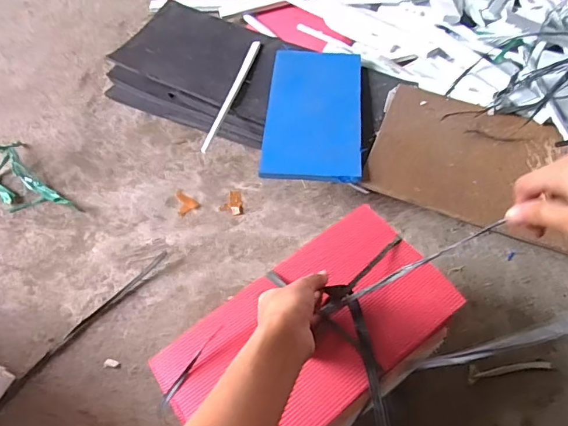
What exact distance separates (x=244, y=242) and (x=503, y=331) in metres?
0.385

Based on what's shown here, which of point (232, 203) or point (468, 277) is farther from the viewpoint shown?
point (232, 203)

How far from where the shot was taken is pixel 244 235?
69.6cm

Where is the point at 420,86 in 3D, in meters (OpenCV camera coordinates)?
(0.237, -0.221, 0.784)

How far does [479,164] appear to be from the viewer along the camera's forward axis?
66.6cm

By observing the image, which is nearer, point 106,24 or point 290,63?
point 290,63

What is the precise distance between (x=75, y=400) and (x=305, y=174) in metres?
0.417

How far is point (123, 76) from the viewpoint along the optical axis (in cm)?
81.6

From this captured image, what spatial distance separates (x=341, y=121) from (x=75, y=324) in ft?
1.597

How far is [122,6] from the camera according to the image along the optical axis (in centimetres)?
101.5

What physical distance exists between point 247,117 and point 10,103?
1.531 feet

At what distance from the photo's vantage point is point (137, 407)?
569 mm

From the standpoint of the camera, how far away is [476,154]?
676 millimetres

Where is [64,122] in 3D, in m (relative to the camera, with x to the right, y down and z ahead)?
(-0.397, -0.163, 0.827)

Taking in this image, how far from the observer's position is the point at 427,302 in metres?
0.465

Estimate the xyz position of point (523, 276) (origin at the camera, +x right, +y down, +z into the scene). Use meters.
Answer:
(0.344, 0.091, 0.648)

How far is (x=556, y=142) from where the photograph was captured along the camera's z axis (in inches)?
26.44

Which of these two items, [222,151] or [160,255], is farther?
[222,151]

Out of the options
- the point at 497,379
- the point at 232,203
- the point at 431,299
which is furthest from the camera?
the point at 232,203

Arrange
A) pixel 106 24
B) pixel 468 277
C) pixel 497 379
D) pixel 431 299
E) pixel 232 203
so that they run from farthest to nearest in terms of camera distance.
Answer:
pixel 106 24, pixel 232 203, pixel 468 277, pixel 497 379, pixel 431 299

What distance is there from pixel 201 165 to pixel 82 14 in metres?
0.521

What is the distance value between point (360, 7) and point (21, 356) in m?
0.819

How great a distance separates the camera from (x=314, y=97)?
74.2cm
